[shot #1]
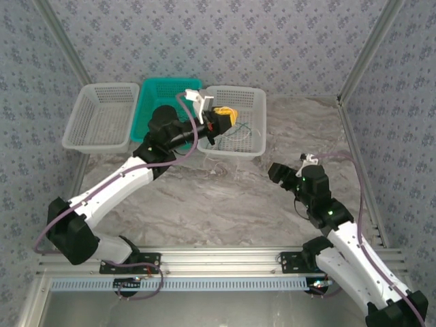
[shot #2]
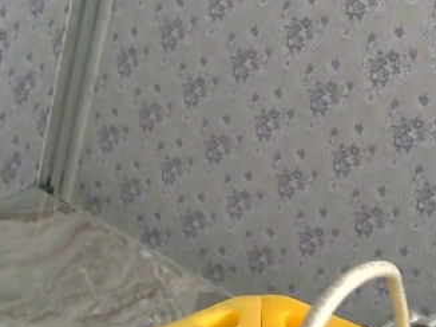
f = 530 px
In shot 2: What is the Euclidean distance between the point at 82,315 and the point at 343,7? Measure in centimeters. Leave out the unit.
47.8
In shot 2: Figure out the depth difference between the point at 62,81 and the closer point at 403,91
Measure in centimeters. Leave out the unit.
17.4
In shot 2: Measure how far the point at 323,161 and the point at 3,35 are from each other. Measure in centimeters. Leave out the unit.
43.7
